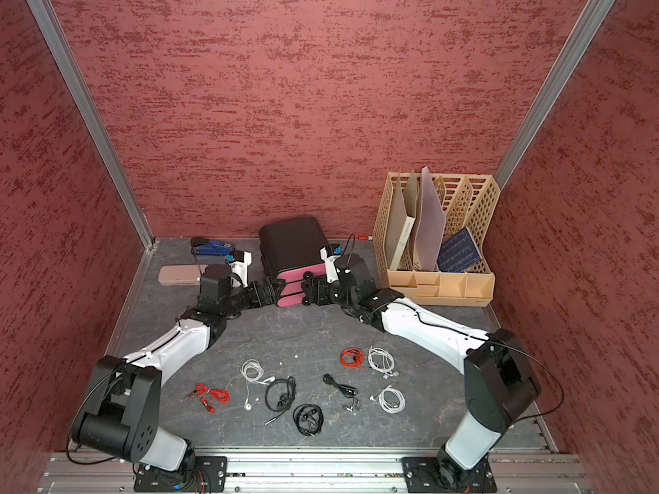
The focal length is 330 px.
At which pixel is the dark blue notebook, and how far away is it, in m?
(458, 252), 1.039 m
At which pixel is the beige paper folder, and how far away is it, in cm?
(406, 191), 105.3 cm
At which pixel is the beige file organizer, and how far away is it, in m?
(429, 233), 1.040 m
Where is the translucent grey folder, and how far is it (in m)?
(428, 233), 1.045 m
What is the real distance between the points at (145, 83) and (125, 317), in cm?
68.8
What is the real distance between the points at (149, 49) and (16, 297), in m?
0.63
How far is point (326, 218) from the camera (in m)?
1.20
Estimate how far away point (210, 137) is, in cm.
95.6
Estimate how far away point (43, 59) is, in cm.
74.4
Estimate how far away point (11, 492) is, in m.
0.67
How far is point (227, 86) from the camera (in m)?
0.84
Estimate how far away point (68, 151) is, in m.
0.83
